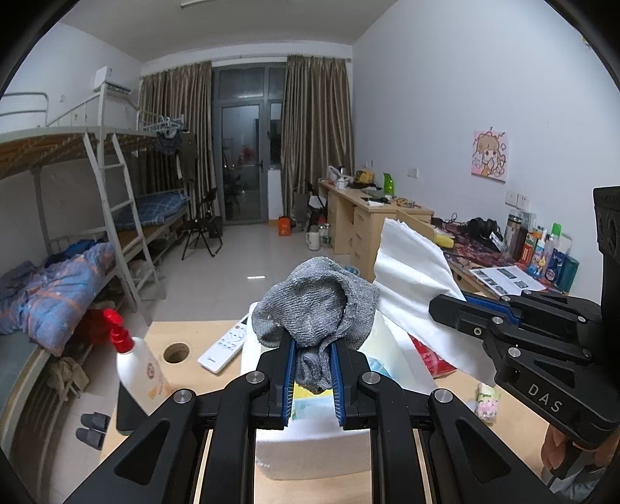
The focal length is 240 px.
| the white foam box seen at (310, 446) camera range (centimetres) | 14.7 |
| farther from camera (the white cloth seen at (411, 299) vs the white remote seen at (229, 345)) | white remote |
| deeper object, the spot at pixel (297, 153) vs the spot at pixel (277, 292) | spot at pixel (297, 153) |
